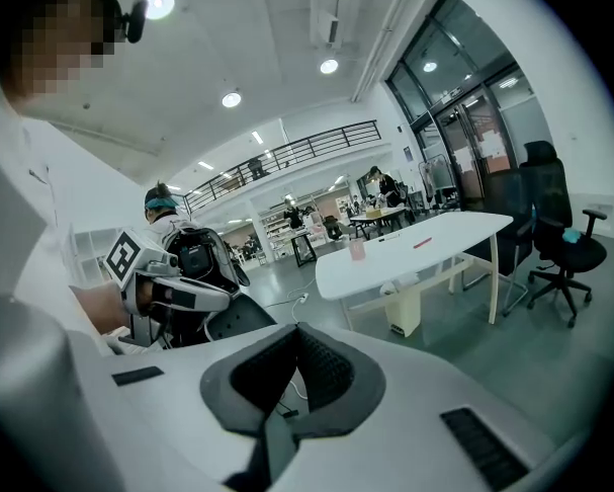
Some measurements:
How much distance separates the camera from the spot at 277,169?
That's 4.98 metres.
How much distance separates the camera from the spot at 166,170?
That's 4.40 metres.
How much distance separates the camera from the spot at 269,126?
That's 4.80 metres.
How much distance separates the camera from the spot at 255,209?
That's 4.97 metres.
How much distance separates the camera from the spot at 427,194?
That's 3.80 metres.
